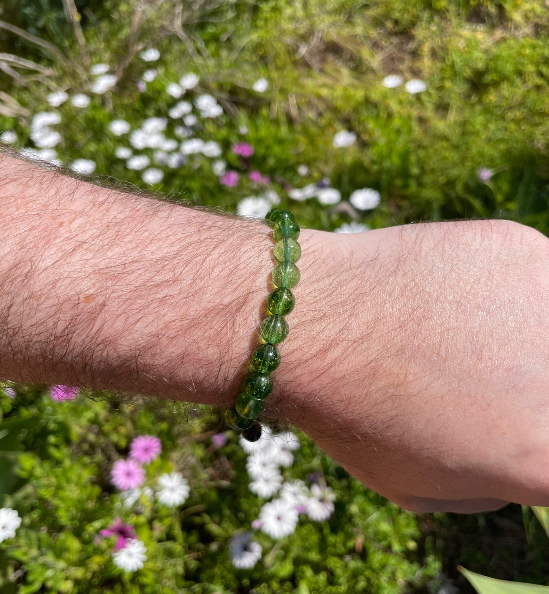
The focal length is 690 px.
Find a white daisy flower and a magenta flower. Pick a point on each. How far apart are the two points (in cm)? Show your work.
White daisy flower: pixel (278, 518), depth ≈ 85.0 cm
Magenta flower: pixel (119, 533), depth ≈ 79.9 cm
Gap across the image ≈ 18.5 cm
Depth gap = 85.0 - 79.9 = 5.1 cm
Straight-line distance = √(gap across the image² + depth gap²) = √(18.5² + 5.1²) = 19.2 cm
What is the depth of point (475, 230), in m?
0.71
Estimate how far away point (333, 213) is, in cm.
112.4
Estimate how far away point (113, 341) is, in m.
0.67
